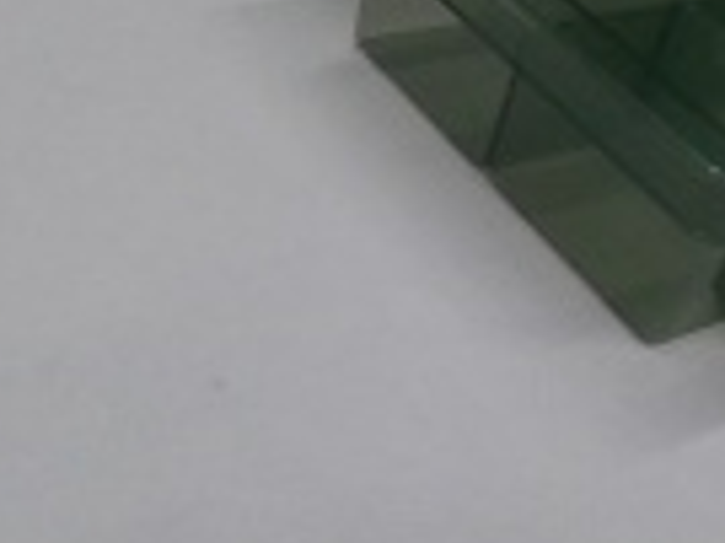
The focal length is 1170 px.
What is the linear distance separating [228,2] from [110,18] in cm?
3.5

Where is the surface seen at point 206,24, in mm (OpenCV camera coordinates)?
(-41, -65, 319)

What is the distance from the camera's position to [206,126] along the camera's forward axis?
28.5 cm

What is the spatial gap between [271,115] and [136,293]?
7.4 centimetres

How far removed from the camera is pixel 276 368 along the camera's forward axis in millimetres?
228

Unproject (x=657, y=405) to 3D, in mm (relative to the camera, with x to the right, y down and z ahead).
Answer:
(61, 28, 241)

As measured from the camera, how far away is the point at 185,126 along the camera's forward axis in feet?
0.93

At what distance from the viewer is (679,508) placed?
0.722ft

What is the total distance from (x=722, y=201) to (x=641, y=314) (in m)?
0.04

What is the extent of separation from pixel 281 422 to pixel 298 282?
4.0cm

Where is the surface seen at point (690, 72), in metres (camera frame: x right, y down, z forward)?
(0.076, -0.046, 0.278)

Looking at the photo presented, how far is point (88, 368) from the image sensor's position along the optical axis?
0.715 ft

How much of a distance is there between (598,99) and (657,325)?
0.05 m

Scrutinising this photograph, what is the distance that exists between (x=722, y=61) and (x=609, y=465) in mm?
106

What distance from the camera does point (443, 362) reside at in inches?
9.39

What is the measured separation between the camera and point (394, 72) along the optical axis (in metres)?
0.31

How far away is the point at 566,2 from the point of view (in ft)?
0.88

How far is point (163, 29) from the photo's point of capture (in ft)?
1.02
